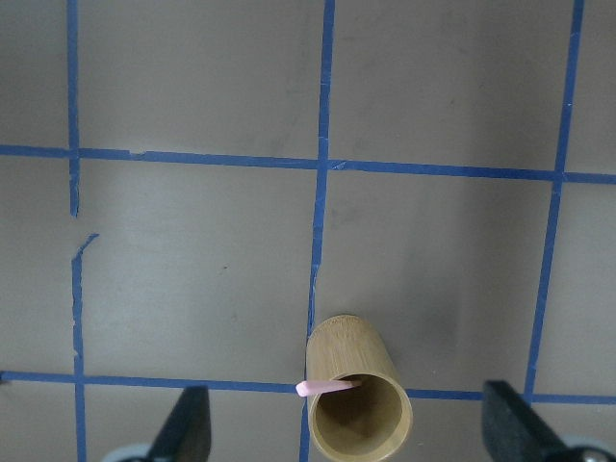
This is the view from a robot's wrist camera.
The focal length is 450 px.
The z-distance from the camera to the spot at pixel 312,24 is 421 mm.
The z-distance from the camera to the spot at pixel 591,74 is 429 mm.
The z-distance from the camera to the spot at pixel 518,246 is 456 mm.
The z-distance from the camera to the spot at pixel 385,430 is 375 mm.
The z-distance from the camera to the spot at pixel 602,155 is 442 mm.
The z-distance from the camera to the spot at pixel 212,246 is 454 mm.
